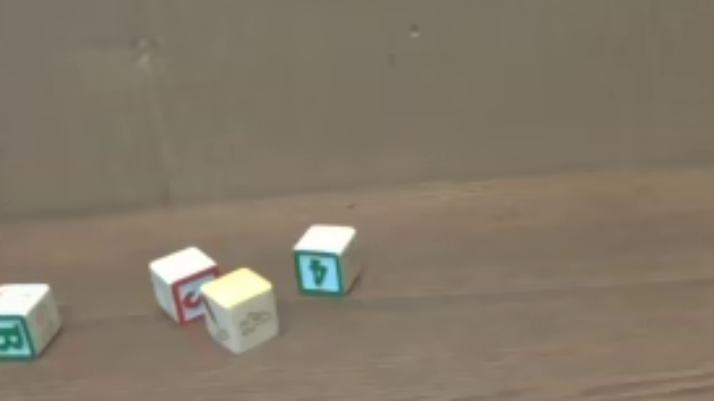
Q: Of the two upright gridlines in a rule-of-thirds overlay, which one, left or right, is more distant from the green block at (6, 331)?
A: Right
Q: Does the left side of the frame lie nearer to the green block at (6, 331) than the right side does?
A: Yes
